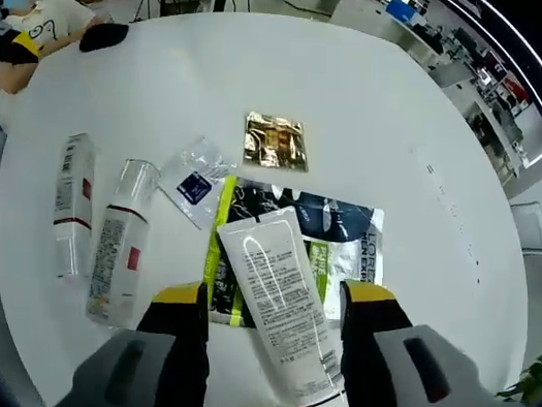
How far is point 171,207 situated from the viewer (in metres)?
0.163

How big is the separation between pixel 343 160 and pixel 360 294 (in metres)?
0.176

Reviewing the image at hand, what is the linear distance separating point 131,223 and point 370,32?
268.9 centimetres

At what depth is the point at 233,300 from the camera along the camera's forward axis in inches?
5.85

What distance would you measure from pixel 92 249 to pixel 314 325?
0.583ft

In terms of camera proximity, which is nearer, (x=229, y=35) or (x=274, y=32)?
(x=229, y=35)

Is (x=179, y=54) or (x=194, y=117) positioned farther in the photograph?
(x=179, y=54)

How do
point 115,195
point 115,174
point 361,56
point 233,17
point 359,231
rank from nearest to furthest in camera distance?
1. point 115,195
2. point 115,174
3. point 359,231
4. point 233,17
5. point 361,56

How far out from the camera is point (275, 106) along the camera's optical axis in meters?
0.239

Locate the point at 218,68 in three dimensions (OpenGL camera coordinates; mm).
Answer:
(-71, 178, -244)

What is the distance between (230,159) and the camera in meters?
0.194

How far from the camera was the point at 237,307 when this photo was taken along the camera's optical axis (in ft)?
0.482

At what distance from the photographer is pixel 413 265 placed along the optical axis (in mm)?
204

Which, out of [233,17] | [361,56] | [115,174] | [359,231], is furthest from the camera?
[361,56]

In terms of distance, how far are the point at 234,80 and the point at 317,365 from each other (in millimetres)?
305

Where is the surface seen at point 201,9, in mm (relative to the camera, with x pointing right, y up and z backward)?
(-619, 1660, -1255)

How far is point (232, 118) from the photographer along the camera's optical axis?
0.215m

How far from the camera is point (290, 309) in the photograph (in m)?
0.134

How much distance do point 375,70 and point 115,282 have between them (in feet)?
1.828

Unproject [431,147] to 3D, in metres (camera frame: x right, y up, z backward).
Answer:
(0.302, 0.100, -0.320)

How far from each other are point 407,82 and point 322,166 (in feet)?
1.529

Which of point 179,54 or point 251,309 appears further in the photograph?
point 179,54

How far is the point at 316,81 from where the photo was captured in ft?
0.943
